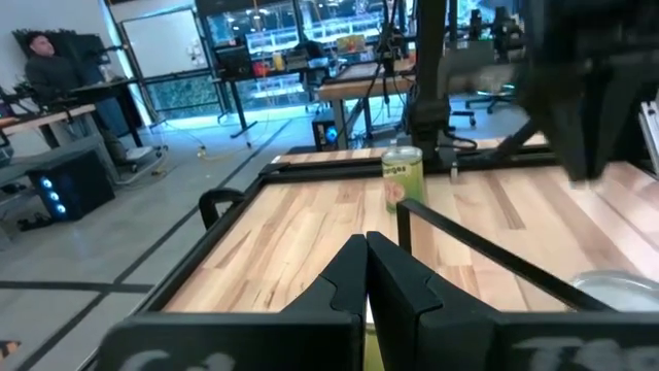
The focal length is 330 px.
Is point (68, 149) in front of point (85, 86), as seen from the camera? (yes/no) Yes
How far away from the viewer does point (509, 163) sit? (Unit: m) 0.66 meters
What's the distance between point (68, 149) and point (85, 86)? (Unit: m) 0.95 meters
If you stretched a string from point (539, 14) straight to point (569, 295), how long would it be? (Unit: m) 0.19 meters
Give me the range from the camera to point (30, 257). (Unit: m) 2.47 meters
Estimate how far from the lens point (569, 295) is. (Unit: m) 0.14 meters
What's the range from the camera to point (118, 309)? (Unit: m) 1.78 meters
